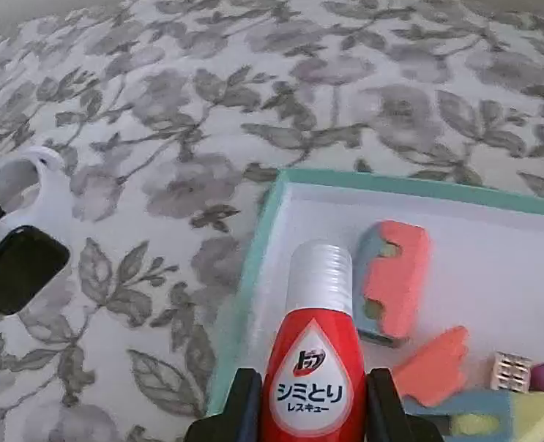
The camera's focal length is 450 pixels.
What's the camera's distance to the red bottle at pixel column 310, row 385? 10.7cm
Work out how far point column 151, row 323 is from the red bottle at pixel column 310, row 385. 19.1cm
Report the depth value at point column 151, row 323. 27.6cm
